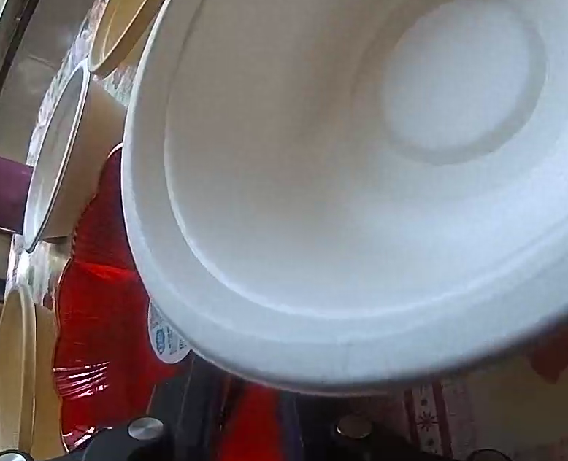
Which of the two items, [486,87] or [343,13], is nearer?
[486,87]

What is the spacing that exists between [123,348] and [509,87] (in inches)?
7.33

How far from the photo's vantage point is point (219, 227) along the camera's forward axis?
9.2cm

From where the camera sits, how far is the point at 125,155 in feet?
0.34

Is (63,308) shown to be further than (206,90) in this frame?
Yes

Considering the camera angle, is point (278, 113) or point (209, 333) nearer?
point (209, 333)

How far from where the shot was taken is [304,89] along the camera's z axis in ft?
0.41

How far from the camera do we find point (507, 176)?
3.39 inches

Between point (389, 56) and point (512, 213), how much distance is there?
6.1 cm

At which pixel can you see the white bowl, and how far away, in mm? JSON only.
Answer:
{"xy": [451, 73], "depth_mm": 100}

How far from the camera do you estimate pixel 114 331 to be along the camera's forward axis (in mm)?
200

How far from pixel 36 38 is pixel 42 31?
0.04 metres

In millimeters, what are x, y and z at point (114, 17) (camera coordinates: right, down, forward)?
(-102, -132, 241)

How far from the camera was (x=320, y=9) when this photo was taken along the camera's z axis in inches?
4.89

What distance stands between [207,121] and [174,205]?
0.103ft

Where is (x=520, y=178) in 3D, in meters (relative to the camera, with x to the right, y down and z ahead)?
(0.049, -0.011, 0.084)

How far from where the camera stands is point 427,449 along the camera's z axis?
0.09 m

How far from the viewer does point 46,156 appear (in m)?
0.30
